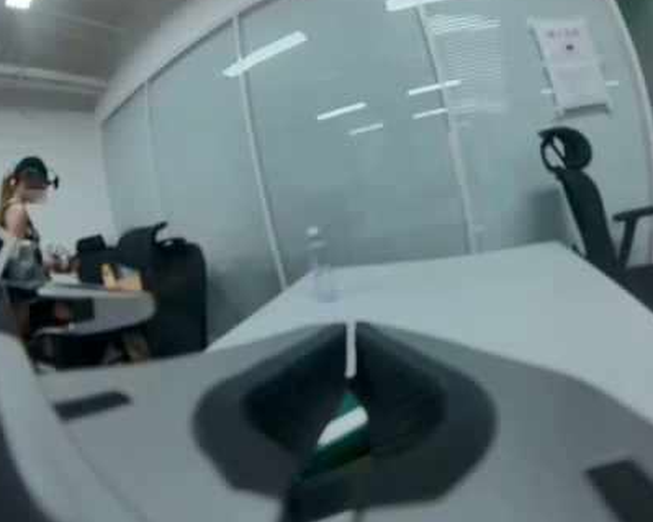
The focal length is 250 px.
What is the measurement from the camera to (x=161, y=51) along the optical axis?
1.447 metres

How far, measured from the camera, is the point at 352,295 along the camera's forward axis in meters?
0.787

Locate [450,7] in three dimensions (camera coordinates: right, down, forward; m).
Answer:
(0.581, -1.180, 0.686)

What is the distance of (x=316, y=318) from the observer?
2.303ft

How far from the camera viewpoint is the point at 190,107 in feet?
4.776

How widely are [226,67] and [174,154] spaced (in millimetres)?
789

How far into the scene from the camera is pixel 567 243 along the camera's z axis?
87.3cm

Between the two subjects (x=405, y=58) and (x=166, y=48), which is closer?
(x=405, y=58)

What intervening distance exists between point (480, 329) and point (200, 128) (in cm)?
189.5

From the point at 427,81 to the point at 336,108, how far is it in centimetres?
47.8

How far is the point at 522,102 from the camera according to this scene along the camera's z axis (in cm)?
74.5

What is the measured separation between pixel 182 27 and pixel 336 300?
236.3 centimetres

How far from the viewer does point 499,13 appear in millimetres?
609

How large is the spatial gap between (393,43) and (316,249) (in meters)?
1.065

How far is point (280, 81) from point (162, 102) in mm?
1195

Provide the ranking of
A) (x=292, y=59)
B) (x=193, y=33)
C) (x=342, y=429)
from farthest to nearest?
(x=193, y=33) → (x=292, y=59) → (x=342, y=429)

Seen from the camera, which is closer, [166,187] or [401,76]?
[401,76]

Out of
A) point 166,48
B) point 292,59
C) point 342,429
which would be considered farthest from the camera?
point 166,48

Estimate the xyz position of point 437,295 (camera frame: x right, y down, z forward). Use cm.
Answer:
(30.1, 10.2, 64.4)

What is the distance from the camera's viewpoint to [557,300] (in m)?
0.424

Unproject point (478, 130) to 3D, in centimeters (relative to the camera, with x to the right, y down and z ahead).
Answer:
(68.5, -56.6, 87.2)

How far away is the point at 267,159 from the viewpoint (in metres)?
1.339

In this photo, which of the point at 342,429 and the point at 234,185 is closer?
the point at 342,429
